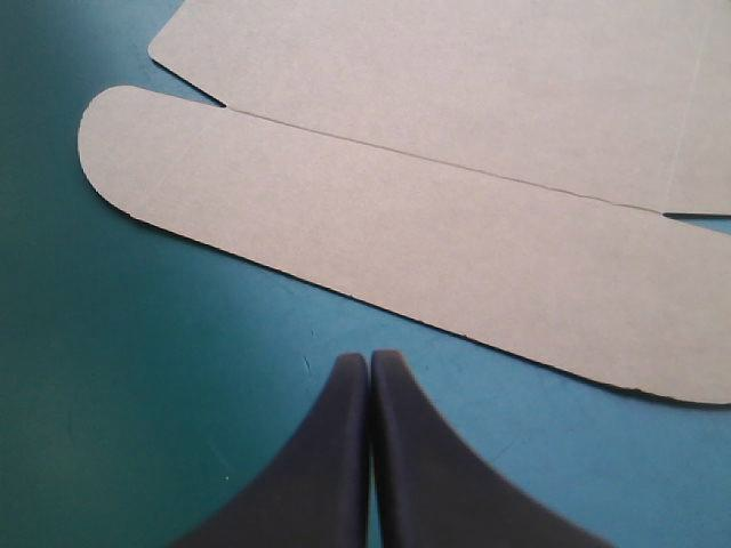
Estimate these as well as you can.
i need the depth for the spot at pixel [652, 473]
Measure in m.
About 0.216m.

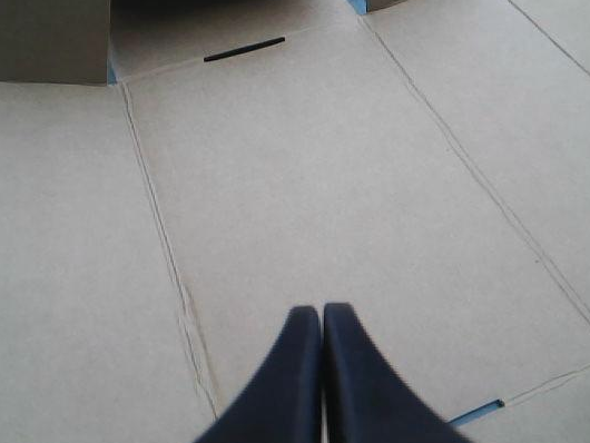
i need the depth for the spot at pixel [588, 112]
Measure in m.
About 0.374m.

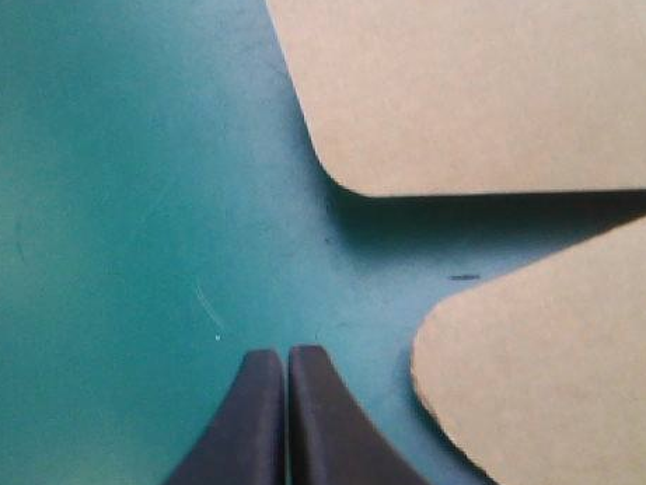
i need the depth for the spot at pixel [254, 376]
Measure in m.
About 0.104m.

